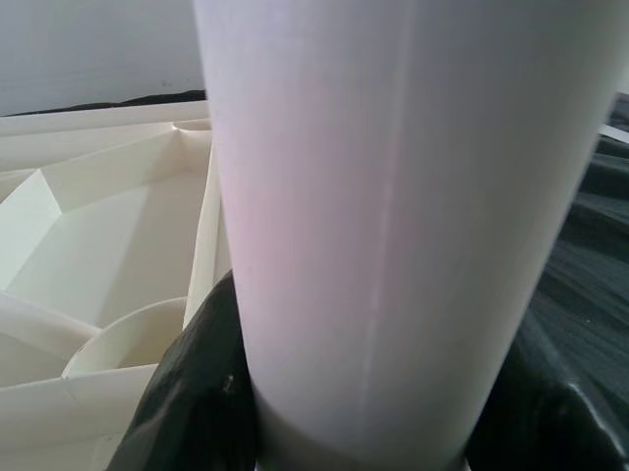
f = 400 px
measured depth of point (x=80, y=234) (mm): 211
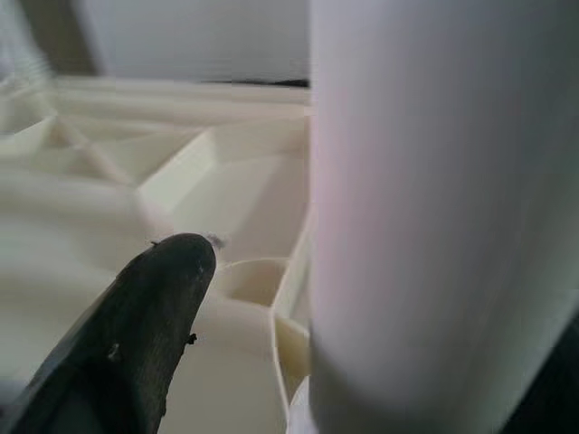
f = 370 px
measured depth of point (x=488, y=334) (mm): 56
